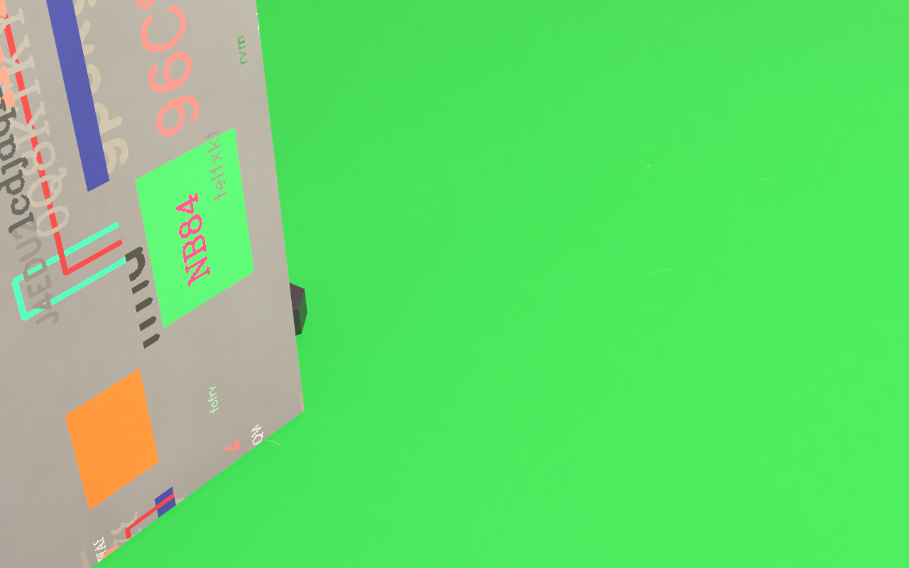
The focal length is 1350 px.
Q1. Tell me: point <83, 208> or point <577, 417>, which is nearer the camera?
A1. point <83, 208>

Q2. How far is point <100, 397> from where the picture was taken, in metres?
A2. around 0.335 meters

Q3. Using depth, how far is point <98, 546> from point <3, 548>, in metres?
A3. around 0.031 meters

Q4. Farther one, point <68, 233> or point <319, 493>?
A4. point <319, 493>

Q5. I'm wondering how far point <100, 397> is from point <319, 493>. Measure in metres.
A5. around 0.072 meters

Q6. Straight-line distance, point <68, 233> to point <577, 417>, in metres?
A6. around 0.164 meters

